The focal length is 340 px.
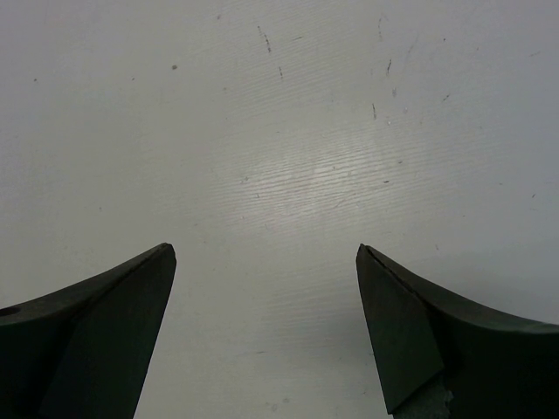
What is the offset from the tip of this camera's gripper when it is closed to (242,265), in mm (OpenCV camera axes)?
(-32, 36, 204)

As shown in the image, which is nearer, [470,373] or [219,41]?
[470,373]

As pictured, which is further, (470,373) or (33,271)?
(33,271)

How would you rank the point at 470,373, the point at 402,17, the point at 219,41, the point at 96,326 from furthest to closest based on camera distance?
1. the point at 219,41
2. the point at 402,17
3. the point at 96,326
4. the point at 470,373

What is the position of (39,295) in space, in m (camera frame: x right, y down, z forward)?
(-0.303, 0.102, 0.427)

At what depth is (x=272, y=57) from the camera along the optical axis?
35.3 centimetres

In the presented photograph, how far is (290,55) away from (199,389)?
1.191 ft

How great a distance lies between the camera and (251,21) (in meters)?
0.36

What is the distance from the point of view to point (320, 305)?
331 mm

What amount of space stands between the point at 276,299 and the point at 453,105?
246 mm

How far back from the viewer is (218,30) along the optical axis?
0.37m

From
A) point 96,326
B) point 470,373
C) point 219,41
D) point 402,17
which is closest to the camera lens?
point 470,373

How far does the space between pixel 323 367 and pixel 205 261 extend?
6.28 inches

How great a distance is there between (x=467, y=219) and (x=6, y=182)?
55.1cm

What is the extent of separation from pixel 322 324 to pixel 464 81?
25.8 centimetres

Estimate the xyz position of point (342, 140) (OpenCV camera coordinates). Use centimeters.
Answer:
(6.1, -7.2, 33.1)

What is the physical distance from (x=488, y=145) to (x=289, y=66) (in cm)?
20.2

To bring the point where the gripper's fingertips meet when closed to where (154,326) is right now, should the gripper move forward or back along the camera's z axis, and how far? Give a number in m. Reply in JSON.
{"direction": "back", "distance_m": 0.023}

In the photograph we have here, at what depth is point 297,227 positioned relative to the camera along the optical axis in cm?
33.9

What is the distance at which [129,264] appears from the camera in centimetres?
11.5

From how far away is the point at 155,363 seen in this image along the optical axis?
1.239 ft

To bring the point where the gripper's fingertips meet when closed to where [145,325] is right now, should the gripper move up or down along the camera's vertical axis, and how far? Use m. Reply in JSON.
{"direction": "down", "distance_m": 0.022}

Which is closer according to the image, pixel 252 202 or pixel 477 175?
pixel 477 175

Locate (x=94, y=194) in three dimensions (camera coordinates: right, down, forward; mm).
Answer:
(-222, -25, 409)

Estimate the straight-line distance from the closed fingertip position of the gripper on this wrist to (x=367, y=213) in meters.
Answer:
0.19

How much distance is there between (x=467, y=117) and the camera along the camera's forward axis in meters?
0.30

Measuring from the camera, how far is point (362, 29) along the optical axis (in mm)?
329
